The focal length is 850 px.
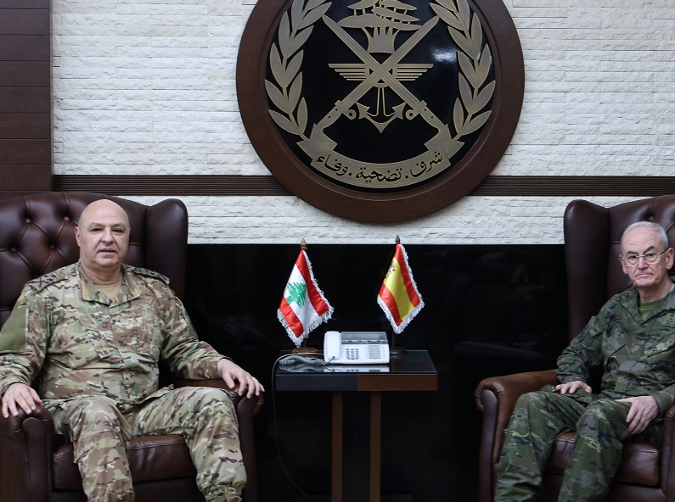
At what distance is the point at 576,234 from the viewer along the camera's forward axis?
335 cm

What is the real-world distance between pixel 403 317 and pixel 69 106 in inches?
66.3

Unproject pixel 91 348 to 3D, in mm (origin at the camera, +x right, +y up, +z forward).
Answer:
(-866, -345, 3007)

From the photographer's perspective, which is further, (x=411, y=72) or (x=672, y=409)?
(x=411, y=72)

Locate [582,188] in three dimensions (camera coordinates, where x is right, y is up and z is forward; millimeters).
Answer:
(1070, 273, 3670)

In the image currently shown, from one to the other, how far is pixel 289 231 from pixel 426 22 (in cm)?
107

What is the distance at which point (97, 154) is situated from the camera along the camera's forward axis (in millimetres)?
3640

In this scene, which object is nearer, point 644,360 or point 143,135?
point 644,360

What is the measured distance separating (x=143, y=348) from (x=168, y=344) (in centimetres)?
14

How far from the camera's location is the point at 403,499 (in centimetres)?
351

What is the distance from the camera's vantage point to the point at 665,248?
308 cm

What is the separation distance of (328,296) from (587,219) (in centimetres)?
111

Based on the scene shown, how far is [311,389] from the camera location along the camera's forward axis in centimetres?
302

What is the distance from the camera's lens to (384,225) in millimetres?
3649

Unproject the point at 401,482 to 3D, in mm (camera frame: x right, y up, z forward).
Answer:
(274, -992, 3634)

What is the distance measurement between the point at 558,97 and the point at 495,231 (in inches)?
25.3

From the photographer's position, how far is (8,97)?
3520 millimetres

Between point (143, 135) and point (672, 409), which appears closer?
point (672, 409)

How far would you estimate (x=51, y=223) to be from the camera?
129 inches

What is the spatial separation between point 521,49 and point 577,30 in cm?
27

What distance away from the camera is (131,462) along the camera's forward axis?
2756 mm
